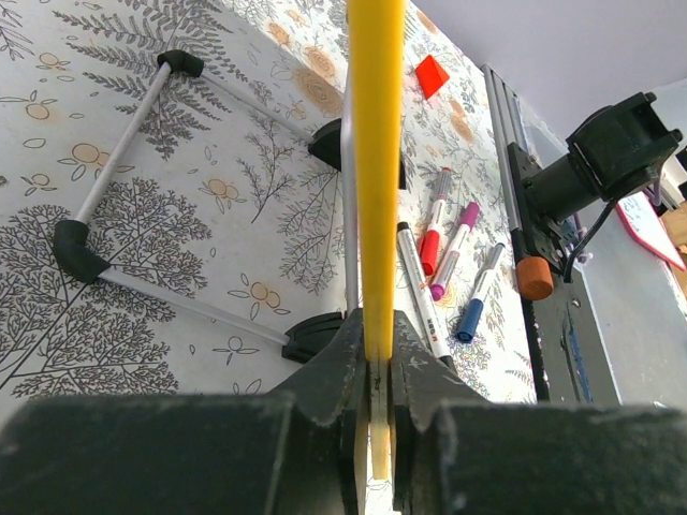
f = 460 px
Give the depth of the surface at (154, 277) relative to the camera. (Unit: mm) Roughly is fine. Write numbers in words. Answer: two hundred one millimetres
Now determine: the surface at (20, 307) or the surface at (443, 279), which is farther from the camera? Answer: the surface at (443, 279)
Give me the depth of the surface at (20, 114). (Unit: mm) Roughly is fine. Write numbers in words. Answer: two hundred two millimetres
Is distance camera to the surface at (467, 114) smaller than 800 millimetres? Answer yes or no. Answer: yes
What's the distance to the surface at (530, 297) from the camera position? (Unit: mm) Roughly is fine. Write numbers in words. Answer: four hundred seven millimetres
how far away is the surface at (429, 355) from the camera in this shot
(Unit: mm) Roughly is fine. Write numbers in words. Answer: one hundred millimetres
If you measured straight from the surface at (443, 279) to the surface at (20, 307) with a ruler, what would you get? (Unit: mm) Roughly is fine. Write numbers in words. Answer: two hundred thirty-nine millimetres
